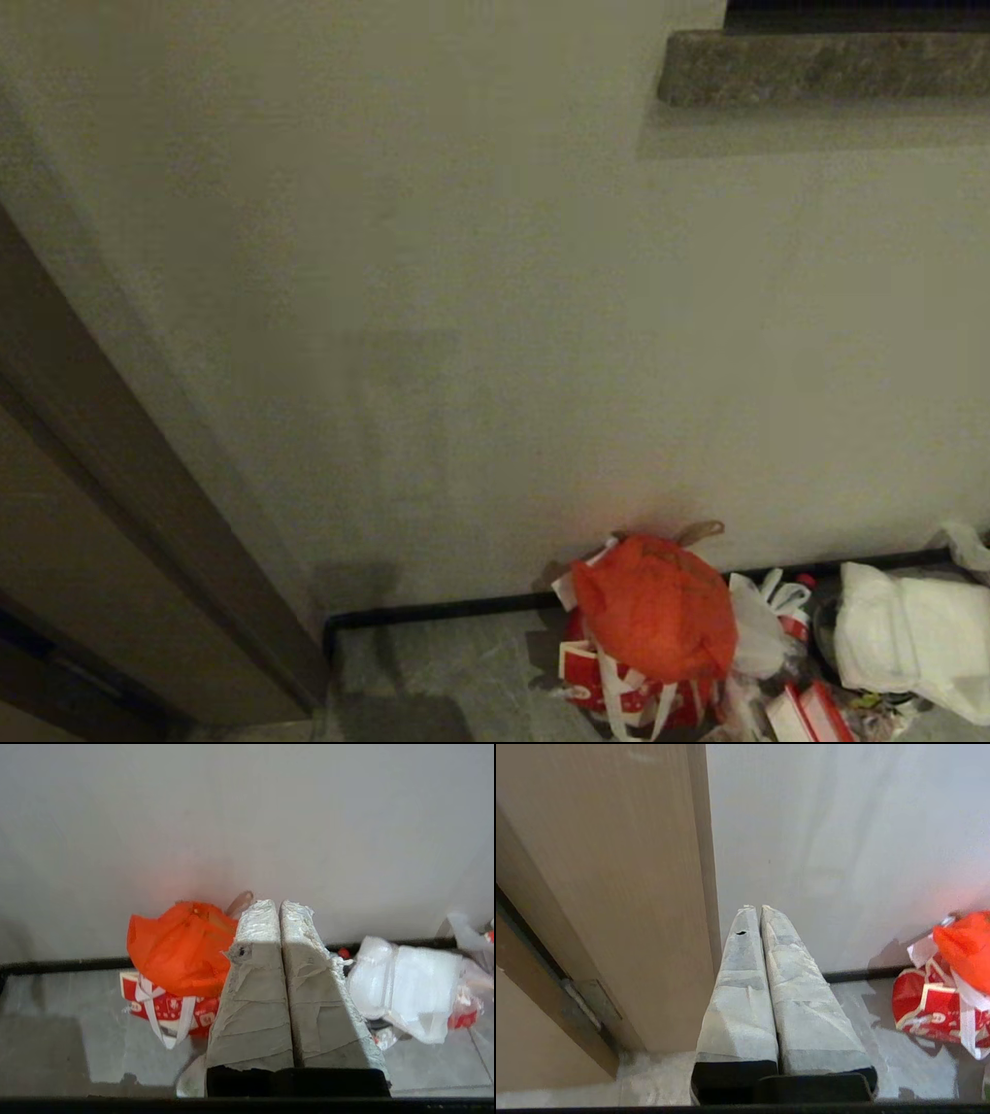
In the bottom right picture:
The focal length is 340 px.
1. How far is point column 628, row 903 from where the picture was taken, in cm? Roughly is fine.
Approximately 42 cm
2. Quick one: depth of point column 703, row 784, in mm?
Approximately 323 mm
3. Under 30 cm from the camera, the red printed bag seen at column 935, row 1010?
No
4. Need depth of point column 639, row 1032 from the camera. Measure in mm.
Approximately 705 mm
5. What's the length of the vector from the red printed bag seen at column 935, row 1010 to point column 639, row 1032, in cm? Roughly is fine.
Approximately 62 cm
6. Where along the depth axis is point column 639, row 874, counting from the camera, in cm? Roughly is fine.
Approximately 38 cm
